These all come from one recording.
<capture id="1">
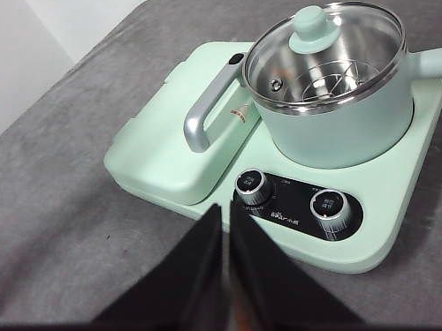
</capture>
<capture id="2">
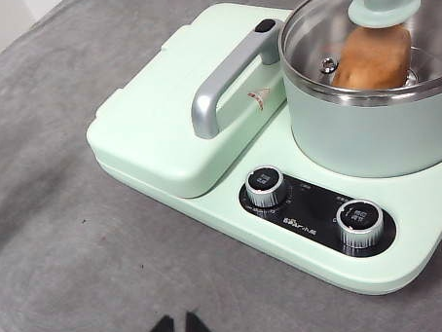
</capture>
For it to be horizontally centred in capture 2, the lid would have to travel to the right.
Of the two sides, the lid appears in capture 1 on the right.
